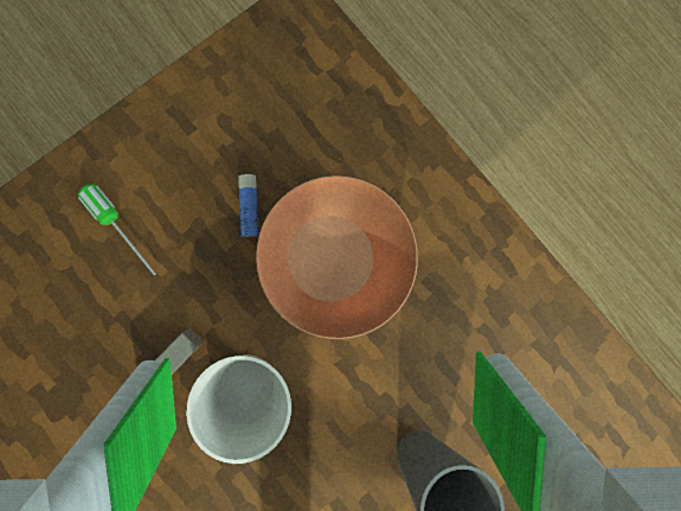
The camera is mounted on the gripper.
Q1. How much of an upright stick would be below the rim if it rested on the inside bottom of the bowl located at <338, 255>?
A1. ~0.06 m

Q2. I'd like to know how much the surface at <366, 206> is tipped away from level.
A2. ~59 deg

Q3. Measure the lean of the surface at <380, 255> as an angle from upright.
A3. ~40 deg

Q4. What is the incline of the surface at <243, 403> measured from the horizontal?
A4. ~0 deg

